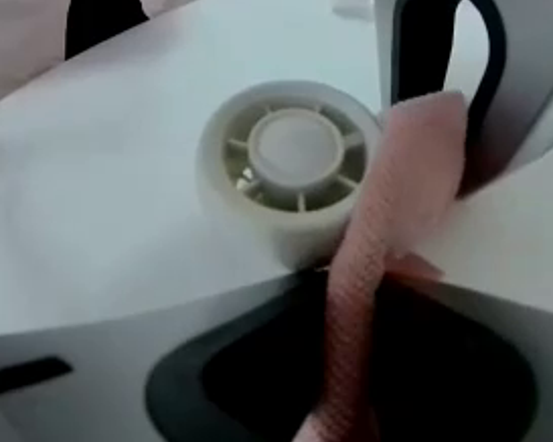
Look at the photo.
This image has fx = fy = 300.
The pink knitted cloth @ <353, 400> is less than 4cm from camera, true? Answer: No.
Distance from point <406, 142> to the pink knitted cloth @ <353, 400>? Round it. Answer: 7cm.
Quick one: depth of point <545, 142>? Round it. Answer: 9cm.
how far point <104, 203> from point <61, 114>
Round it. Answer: 9cm.
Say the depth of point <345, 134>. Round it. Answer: 10cm.
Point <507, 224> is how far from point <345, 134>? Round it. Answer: 10cm.
